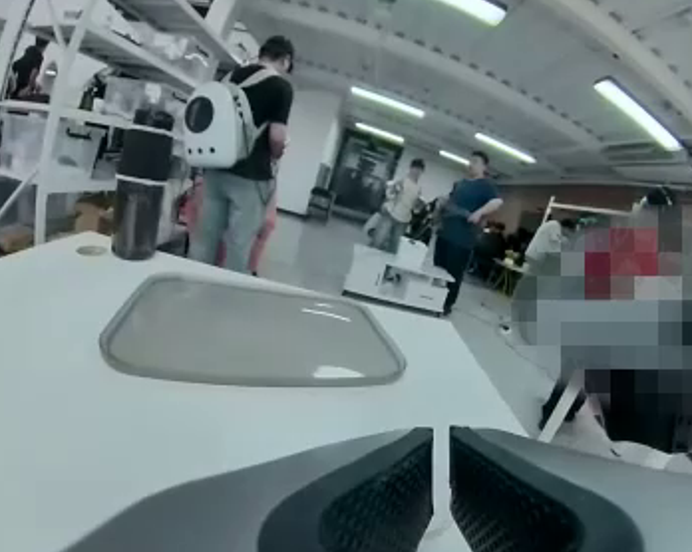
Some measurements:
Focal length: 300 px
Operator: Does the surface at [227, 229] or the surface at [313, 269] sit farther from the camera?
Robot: the surface at [313, 269]
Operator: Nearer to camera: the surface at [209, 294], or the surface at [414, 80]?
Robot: the surface at [209, 294]
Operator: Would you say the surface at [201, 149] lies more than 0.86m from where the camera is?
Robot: yes
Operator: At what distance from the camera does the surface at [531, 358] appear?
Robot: 2.33m
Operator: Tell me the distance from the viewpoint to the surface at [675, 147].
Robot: 1.66m
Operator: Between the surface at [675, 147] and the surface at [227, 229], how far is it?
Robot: 3.99m
